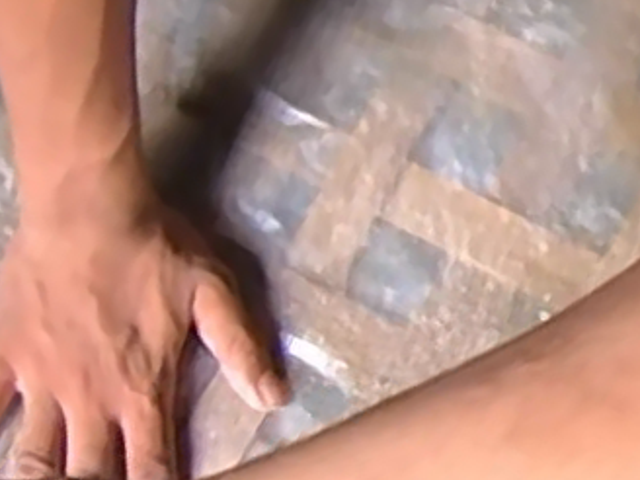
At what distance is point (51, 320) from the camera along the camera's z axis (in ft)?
1.558

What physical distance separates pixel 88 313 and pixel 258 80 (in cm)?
14.2

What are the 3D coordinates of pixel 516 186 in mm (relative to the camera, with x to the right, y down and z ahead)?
(89, -25, 524)

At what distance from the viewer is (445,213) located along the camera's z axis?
1.707 feet

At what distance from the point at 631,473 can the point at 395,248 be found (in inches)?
17.06

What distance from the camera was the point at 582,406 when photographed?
8.8cm

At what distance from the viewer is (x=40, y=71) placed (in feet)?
1.267

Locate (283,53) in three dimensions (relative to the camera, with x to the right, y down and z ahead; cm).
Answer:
(-1.7, -9.0, 53.9)

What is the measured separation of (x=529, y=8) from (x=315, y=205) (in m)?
0.143

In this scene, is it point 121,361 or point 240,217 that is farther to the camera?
point 240,217

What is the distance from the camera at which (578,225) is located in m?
0.515

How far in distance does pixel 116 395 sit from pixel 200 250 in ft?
0.231

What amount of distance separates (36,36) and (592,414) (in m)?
0.317

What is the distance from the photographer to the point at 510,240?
20.32 inches

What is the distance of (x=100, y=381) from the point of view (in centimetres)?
47.3

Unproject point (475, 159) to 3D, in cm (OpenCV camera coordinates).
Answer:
(7.1, -3.8, 52.6)

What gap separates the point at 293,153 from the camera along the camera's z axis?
0.524 meters

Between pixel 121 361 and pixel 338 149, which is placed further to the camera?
pixel 338 149

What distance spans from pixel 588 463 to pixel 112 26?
0.322 meters

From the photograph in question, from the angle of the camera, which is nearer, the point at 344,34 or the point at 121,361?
the point at 121,361

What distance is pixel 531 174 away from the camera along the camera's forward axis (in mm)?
525
